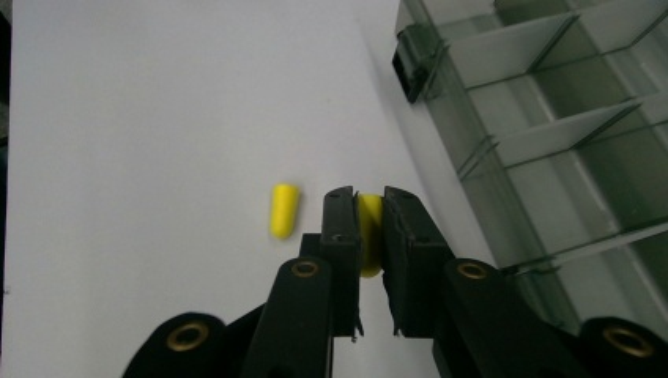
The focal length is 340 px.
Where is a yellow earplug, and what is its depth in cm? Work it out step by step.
Pixel: (285, 192)
Edge pixels: (281, 238), (287, 185)
Size in the image = sqrt((287 - 281)^2 + (238 - 185)^2) = 53 px
Actual size ≈ 2.4 cm
Depth = focal length * actual size / size in the image = 340 * 2.4 / 53 = 15.4 cm
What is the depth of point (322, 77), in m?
0.191
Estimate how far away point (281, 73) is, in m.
0.193
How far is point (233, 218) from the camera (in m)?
0.166
